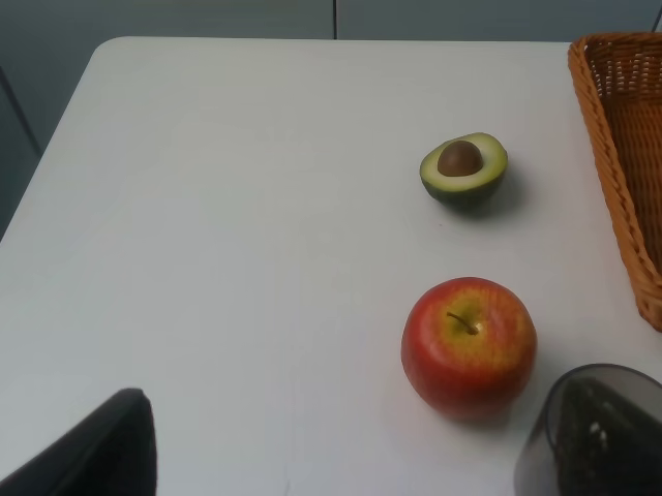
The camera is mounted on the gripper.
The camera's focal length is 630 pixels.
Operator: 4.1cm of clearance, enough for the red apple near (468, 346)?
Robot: nope
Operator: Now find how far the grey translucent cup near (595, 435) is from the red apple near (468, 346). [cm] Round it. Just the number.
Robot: 25
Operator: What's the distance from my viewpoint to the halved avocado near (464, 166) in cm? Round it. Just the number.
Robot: 47
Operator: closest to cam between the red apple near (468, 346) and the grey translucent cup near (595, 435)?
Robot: grey translucent cup
